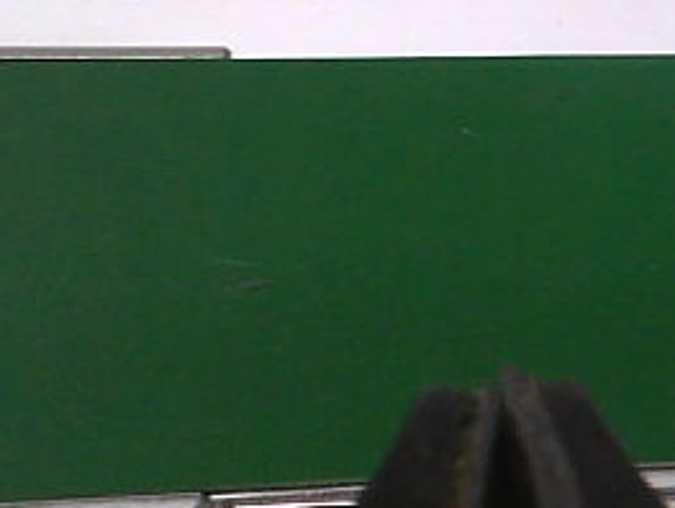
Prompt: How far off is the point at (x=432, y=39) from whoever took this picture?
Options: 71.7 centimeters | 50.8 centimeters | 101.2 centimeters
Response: 50.8 centimeters

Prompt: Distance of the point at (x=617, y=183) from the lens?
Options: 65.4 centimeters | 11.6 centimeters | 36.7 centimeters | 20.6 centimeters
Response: 36.7 centimeters

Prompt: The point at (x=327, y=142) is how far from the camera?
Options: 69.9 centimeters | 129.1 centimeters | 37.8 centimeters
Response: 37.8 centimeters

